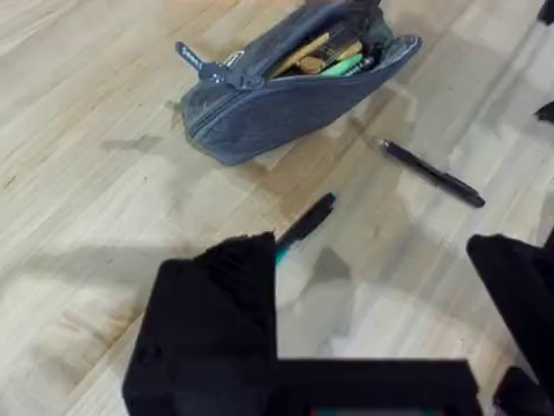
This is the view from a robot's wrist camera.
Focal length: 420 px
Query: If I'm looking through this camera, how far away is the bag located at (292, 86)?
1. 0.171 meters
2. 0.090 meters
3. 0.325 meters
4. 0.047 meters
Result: 3
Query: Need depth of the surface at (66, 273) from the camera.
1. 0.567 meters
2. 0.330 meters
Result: 2
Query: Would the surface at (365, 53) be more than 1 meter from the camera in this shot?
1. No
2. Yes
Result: 1
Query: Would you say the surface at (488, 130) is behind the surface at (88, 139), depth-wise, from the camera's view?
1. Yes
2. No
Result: 1
